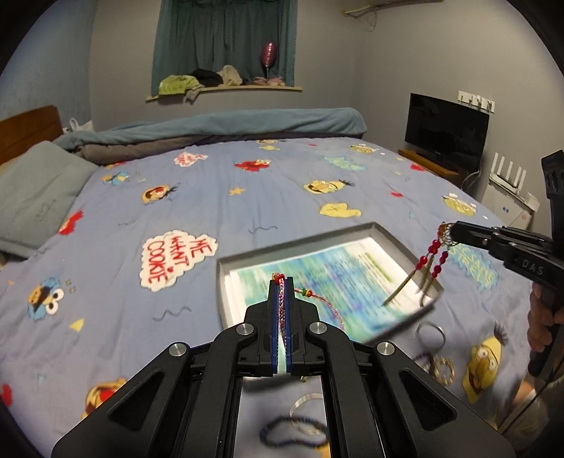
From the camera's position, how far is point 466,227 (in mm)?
146

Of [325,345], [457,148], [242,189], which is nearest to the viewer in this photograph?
[325,345]

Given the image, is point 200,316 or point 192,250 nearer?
point 200,316

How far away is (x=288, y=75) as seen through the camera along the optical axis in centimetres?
186.7

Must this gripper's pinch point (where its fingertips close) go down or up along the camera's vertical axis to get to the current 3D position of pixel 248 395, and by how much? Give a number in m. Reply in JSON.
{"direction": "down", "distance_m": 0.142}

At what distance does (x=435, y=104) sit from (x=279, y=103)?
1.549m

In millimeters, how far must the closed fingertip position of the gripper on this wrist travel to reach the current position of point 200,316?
191

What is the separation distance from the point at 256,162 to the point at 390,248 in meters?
0.579

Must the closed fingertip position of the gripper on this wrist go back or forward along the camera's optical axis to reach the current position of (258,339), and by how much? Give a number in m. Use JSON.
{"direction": "back", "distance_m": 0.058}

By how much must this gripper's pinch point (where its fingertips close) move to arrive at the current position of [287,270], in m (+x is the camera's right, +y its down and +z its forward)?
(0.008, 0.025, 0.208)

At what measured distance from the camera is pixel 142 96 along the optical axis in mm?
1457

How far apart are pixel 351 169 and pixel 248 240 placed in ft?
1.654

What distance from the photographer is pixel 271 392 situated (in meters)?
0.188

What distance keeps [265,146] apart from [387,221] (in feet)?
2.267

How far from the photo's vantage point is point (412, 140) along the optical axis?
4.658ft

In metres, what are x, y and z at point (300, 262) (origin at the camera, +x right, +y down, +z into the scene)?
(0.030, 0.049, 0.352)

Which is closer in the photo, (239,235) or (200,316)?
(200,316)

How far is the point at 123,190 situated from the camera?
0.570 metres

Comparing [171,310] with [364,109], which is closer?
[171,310]

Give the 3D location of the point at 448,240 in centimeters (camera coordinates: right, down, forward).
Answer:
(16.0, 0.7, 16.5)

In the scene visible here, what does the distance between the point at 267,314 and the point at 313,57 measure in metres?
2.605

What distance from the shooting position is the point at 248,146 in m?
0.958

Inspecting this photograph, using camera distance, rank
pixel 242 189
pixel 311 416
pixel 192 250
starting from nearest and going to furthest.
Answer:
pixel 311 416 → pixel 192 250 → pixel 242 189

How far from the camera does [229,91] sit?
178.4cm

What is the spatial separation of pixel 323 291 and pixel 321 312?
3.7 cm

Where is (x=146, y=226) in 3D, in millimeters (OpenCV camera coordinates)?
(-308, -14, 424)

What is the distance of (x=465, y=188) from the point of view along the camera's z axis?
3.538ft
